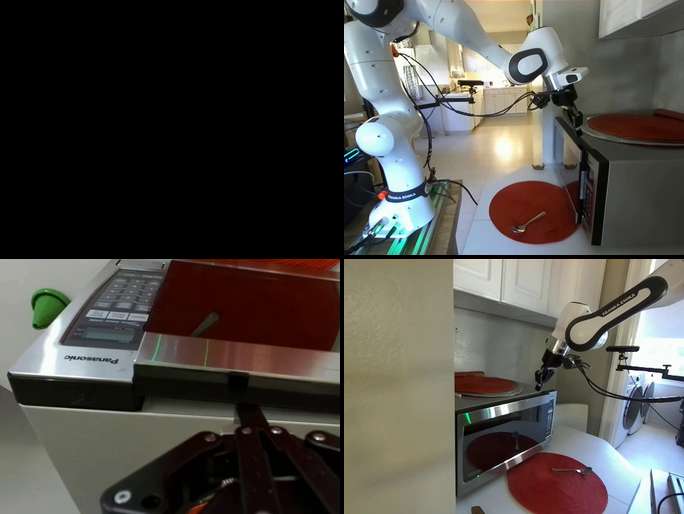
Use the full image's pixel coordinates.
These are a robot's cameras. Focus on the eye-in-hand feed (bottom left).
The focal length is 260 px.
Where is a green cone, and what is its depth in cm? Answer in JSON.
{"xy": [47, 308], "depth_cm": 42.9}
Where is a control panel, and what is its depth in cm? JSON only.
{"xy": [121, 305], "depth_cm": 26.9}
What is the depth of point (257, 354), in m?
0.195
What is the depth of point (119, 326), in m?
0.238
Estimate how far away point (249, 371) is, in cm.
18.0
